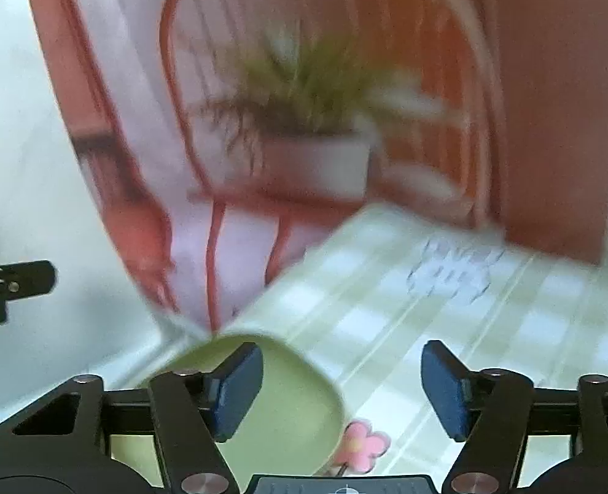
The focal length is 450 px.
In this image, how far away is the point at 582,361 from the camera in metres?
0.292

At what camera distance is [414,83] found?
402 millimetres

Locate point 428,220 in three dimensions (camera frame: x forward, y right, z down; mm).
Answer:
(511, 141, -30)

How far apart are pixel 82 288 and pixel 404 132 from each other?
818mm

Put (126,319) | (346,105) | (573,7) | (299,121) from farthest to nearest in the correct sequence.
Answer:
1. (126,319)
2. (299,121)
3. (346,105)
4. (573,7)

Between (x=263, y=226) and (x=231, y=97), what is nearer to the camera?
(x=231, y=97)

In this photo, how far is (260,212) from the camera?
0.661m

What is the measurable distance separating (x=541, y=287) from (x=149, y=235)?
67.0cm

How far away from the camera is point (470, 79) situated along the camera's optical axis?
0.367 meters

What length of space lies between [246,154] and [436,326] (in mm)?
348

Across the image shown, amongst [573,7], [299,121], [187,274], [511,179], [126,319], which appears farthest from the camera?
[126,319]

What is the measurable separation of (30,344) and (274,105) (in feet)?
2.749

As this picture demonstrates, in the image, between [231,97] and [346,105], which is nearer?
[346,105]

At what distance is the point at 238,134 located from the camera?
570 millimetres

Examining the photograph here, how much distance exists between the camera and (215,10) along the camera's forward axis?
452 millimetres

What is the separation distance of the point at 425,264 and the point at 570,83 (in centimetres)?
21.3

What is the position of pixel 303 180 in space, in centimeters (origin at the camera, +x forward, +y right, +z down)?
(57.6, -0.1, -8.3)

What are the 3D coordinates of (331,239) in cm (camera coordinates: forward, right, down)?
(49.4, 3.0, -0.9)

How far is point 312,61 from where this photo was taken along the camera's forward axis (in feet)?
1.455

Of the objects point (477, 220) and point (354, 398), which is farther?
point (477, 220)

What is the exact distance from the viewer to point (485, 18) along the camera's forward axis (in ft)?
1.046

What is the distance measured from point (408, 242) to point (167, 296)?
21.32 inches

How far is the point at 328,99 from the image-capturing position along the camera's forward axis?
468 mm
